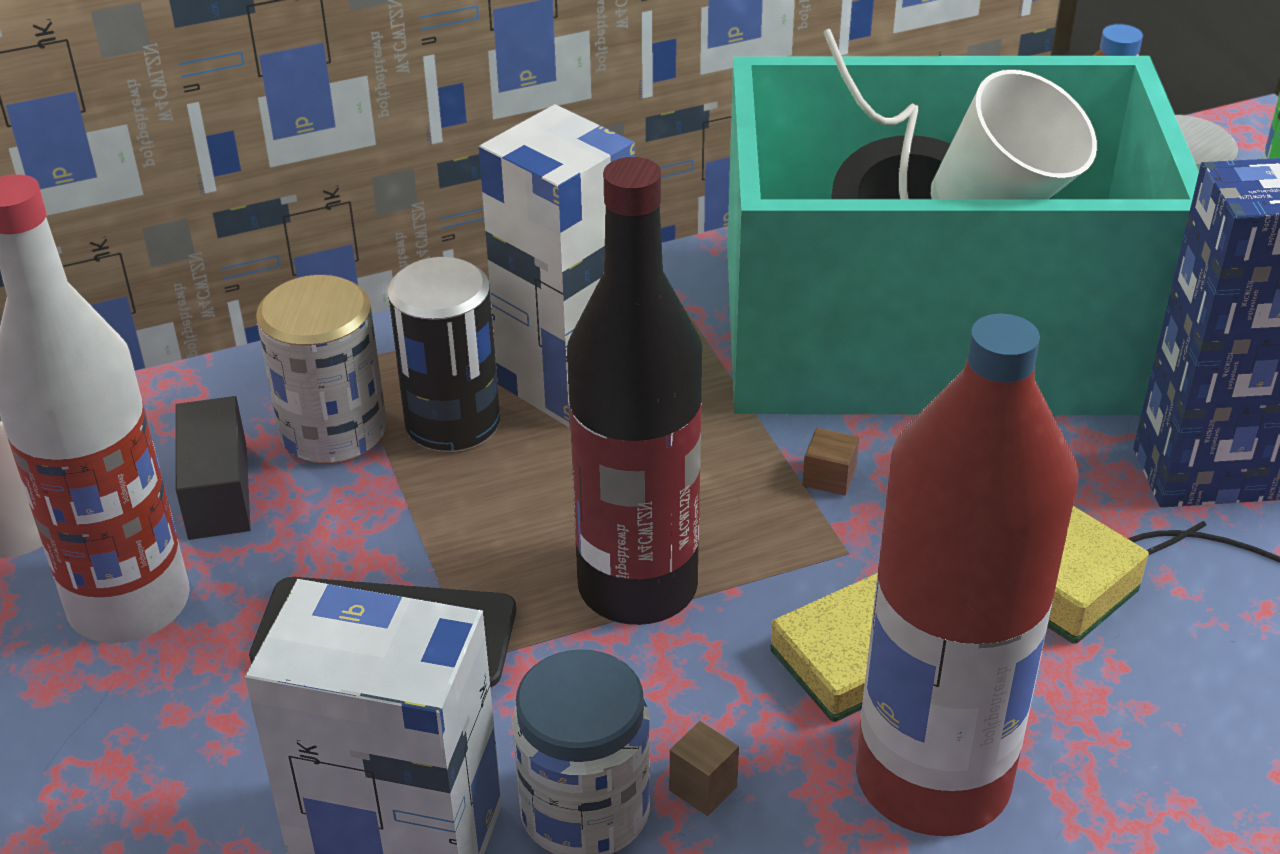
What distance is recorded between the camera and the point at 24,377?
92.5 cm

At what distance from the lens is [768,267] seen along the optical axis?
1.12m

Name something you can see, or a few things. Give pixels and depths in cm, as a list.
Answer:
- box (212, 468): 110.3 cm
- bottle (81, 440): 94.8 cm

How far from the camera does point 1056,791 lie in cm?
96.0

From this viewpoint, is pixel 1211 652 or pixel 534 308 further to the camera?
pixel 534 308

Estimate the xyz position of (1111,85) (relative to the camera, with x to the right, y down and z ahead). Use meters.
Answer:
(0.341, -0.247, 1.245)

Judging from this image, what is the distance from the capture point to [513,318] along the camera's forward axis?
1.18 metres

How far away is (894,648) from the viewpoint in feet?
2.85

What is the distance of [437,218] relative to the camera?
1.69m

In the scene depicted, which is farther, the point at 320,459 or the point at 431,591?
the point at 320,459

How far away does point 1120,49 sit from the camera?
4.348 ft

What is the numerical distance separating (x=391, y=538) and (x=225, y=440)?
0.13 metres

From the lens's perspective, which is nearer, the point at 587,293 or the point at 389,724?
the point at 389,724

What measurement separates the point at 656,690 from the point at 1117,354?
1.325ft

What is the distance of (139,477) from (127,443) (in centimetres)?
2.8

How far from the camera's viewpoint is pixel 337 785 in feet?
2.83

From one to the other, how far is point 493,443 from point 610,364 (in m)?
0.27

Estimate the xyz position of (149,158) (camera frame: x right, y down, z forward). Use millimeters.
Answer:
(-437, -239, 1535)
